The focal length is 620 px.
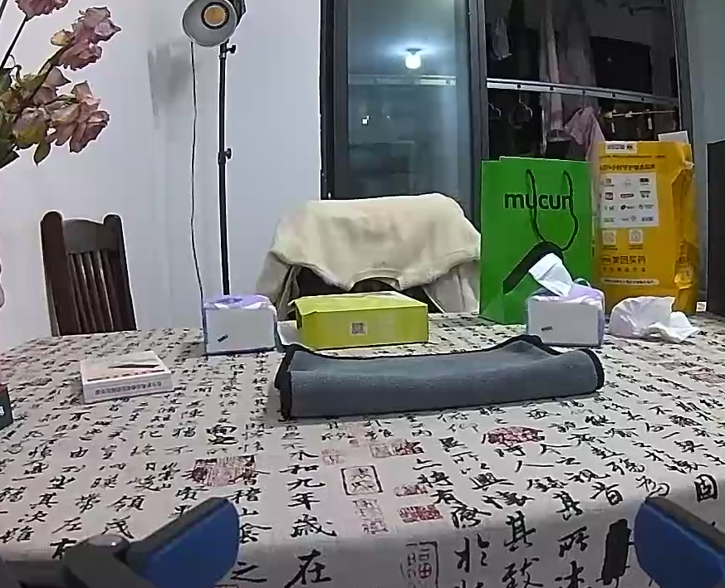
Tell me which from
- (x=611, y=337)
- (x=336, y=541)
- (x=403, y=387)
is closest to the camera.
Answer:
(x=336, y=541)

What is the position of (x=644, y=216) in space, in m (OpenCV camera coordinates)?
(0.475, -0.141, 0.976)

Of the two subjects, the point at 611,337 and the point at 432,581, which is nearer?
the point at 432,581

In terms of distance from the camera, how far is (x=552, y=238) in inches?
38.64

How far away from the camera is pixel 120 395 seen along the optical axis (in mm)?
606

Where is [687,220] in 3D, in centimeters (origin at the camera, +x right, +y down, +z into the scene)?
(56.8, -14.1, 98.6)

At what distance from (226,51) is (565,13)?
7.289ft

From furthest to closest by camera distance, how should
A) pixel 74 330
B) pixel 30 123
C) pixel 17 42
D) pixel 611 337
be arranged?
pixel 74 330
pixel 17 42
pixel 611 337
pixel 30 123

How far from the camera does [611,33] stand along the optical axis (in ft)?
10.872

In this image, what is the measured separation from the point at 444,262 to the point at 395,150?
883 mm

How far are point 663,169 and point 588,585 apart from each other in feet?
2.718

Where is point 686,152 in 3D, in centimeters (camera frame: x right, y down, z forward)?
(55.6, -26.1, 96.1)

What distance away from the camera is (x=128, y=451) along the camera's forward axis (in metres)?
0.448

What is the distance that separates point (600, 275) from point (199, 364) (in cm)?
68.6

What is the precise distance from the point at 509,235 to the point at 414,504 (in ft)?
2.315

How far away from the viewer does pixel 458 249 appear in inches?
71.75

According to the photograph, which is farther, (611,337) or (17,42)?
(17,42)

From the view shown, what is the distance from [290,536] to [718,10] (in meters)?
3.307

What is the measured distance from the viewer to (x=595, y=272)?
103.7 cm

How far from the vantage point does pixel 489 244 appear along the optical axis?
100.9cm

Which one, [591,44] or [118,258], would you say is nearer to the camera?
[118,258]

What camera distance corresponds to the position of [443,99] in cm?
252.6

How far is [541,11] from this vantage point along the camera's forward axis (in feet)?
10.773
